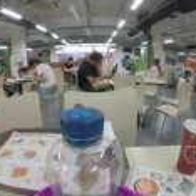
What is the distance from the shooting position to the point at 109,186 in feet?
0.264

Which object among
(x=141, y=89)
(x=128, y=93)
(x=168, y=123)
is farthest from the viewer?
(x=168, y=123)

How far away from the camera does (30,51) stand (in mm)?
6975

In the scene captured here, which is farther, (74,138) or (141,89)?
(141,89)

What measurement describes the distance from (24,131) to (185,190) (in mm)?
554

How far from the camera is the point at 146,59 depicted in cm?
622.8

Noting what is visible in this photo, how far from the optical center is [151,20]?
4994 millimetres

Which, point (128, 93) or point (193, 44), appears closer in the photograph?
point (128, 93)

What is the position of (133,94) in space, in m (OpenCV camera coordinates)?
(0.171, -0.021, 0.702)

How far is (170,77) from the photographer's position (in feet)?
19.558

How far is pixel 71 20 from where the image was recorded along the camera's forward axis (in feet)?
19.473

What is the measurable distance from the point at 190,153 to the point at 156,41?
22.317 feet

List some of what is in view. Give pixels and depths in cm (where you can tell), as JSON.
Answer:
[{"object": "printed paper liner", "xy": [19, 161], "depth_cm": 32.3}, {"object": "red paper cup", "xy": [195, 146], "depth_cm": 25.9}, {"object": "clear plastic water bottle", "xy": [84, 178]}]

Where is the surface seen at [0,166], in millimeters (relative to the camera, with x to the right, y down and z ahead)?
(-261, 170, 295)

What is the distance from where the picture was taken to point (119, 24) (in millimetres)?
5420

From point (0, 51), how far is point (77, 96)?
307.20 inches

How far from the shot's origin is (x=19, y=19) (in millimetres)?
3966

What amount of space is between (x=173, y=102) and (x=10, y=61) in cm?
694.3
